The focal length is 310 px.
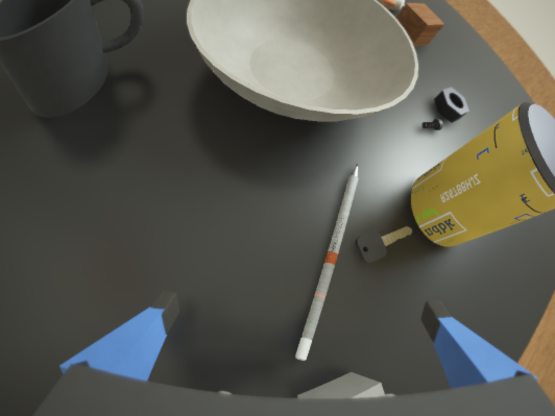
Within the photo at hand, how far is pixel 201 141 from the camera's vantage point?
0.699 ft

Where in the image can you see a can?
[497,178]

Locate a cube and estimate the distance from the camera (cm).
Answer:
(419, 23), 28.2 cm

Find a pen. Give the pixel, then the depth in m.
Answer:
[328,268], 0.195 m

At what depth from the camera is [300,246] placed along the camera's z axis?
0.203 metres

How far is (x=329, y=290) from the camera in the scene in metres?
0.197

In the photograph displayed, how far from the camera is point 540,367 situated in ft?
4.093

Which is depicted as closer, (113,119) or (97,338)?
(97,338)

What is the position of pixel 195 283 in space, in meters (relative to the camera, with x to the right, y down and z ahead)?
(-0.051, 0.045, 0.182)

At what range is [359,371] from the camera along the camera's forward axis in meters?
0.182

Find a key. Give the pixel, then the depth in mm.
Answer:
[378, 243], 212 mm

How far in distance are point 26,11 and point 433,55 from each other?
0.421 meters

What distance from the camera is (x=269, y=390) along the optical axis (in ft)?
0.551

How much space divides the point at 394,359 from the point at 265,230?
12.9 cm

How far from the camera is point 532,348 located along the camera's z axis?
1.276m

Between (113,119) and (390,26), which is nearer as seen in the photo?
(113,119)

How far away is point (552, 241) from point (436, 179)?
23.8 centimetres

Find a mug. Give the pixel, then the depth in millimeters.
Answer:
(59, 44), 144 millimeters

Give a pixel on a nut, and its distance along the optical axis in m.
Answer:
(447, 105), 0.266 m

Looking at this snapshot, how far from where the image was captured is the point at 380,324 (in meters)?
0.196

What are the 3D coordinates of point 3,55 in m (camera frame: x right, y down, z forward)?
(-0.175, -0.098, 0.126)

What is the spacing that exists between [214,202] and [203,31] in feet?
0.423
